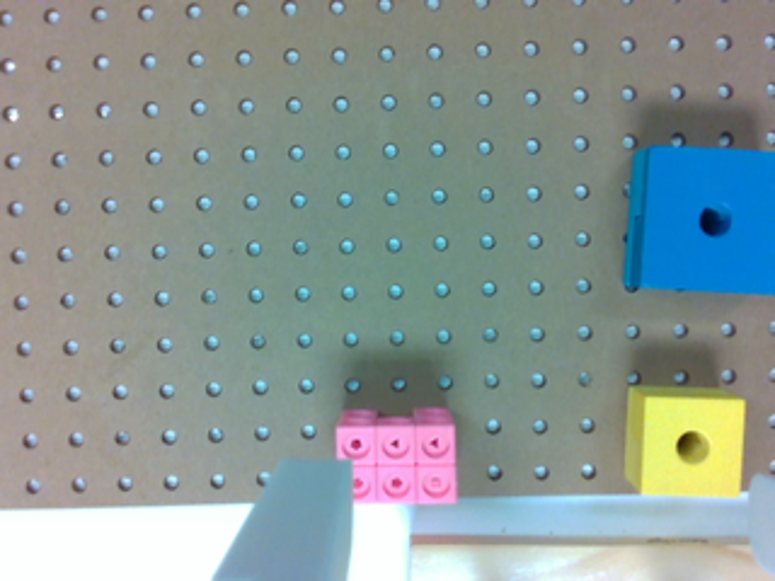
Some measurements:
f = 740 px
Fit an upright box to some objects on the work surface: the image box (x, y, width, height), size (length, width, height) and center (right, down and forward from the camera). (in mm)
- pink toy block: [414, 407, 41, 58], [21, 19, 41], [24, 73, 382] mm
- pink toy block: [337, 409, 41, 56], [20, 18, 41], [-15, 74, 382] mm
- yellow block: [625, 387, 121, 109], [52, 51, 32], [151, 76, 386] mm

